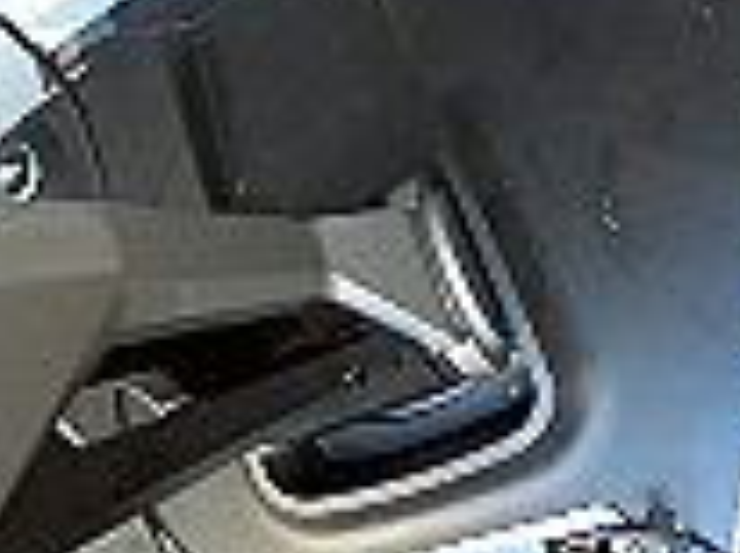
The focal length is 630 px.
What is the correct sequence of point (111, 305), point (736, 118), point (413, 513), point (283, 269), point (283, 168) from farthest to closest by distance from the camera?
1. point (283, 168)
2. point (413, 513)
3. point (736, 118)
4. point (283, 269)
5. point (111, 305)

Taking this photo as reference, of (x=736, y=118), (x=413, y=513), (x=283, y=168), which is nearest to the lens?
(x=736, y=118)

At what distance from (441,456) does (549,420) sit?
78 millimetres

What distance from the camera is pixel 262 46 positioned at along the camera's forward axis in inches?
21.24

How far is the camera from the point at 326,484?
1.426ft

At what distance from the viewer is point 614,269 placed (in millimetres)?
374

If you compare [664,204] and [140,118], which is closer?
[664,204]

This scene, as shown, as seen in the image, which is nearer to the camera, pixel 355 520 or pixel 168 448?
pixel 168 448

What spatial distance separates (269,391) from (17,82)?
76.3 centimetres

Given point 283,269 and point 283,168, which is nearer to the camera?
point 283,269

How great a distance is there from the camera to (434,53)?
1.426 ft

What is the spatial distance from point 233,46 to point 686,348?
0.43 metres

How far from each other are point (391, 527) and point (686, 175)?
29.1 centimetres

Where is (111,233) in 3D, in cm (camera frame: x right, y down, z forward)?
(-6.4, -1.1, 15.8)

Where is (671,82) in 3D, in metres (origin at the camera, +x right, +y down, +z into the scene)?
(0.181, -0.116, 0.370)

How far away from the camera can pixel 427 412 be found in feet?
1.46

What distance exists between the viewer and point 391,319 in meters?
0.28

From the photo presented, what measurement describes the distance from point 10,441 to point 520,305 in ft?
0.97

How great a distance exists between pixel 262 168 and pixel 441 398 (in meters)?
0.23

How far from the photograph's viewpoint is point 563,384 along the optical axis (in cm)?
38.0

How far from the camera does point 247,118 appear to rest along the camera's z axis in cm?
53.3

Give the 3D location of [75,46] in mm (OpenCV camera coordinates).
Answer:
(-402, -315, 884)

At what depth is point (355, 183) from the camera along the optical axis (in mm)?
476
